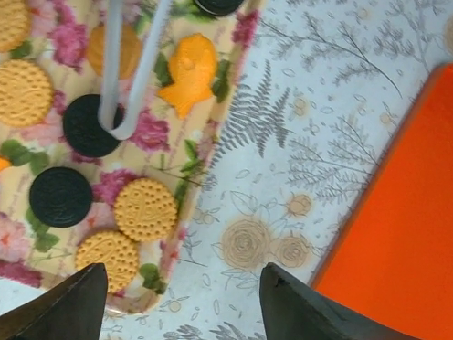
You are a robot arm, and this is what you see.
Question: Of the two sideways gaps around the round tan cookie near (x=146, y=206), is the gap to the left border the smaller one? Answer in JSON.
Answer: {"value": "yes"}

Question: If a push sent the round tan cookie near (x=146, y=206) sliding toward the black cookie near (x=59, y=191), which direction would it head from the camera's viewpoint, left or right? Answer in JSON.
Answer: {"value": "left"}

